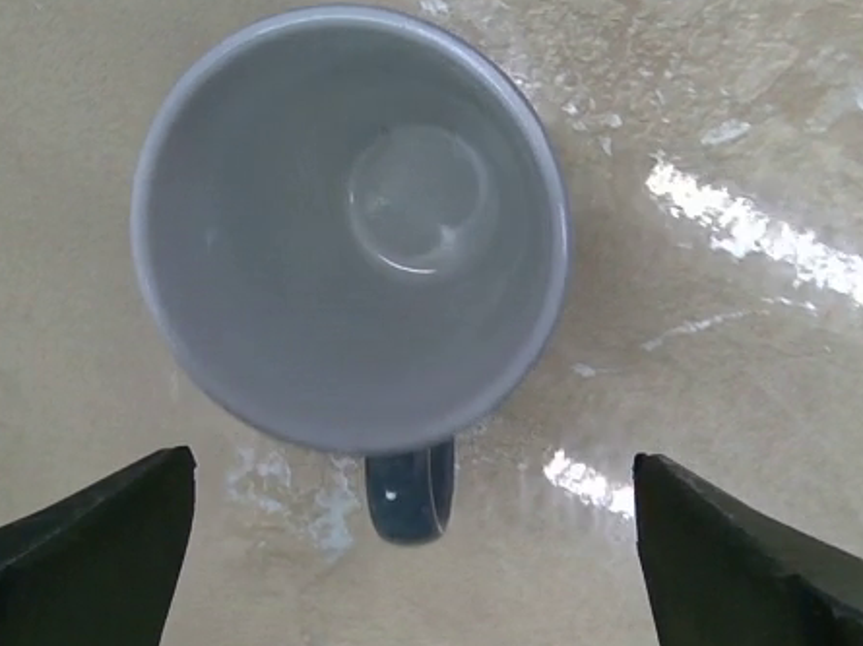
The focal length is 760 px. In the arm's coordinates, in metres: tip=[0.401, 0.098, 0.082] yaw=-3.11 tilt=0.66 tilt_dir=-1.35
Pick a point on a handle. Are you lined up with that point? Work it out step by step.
Handle: pixel (412, 484)
Going straight down, the gripper lands at: (410, 470)
Gap right in the image ≈ 0.001 m
Gap up in the image ≈ -0.001 m
Image right, in the arm's axes = (cos(yaw), sin(yaw)) = (cos(-3.11), sin(-3.11)) = (-1.000, -0.032)
Image up, in the arm's axes = (-sin(yaw), cos(yaw)) = (0.032, -1.000)
Move = gap right * image right + gap up * image up = 0.001 * (-1.000, -0.032) + (-0.001) * (0.032, -1.000) = (-0.001, 0.001) m
Goal = tip + move = (0.401, 0.098) + (-0.001, 0.001) = (0.400, 0.099) m
Distance to move = sqrt((-0.001)^2 + 0.001^2) = 0.001 m
Lined up (within 0.02 m)? 0.001 < 0.02, so yes
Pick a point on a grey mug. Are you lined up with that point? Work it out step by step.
Grey mug: pixel (351, 212)
Going straight down, the gripper lands at: (410, 470)
Gap right in the image ≈ -0.027 m
Gap up in the image ≈ 0.049 m
Image right, in the arm's axes = (cos(yaw), sin(yaw)) = (cos(-3.11), sin(-3.11)) = (-1.000, -0.032)
Image up, in the arm's axes = (-sin(yaw), cos(yaw)) = (0.032, -1.000)
Move = gap right * image right + gap up * image up = -0.027 * (-1.000, -0.032) + 0.049 * (0.032, -1.000) = (0.029, -0.048) m
Goal = tip + move = (0.401, 0.098) + (0.029, -0.048) = (0.430, 0.050) m
Distance to move = sqrt(0.029^2 + (-0.048)^2) = 0.056 m
Lined up (within 0.02 m)? 0.056 >= 0.02, so no
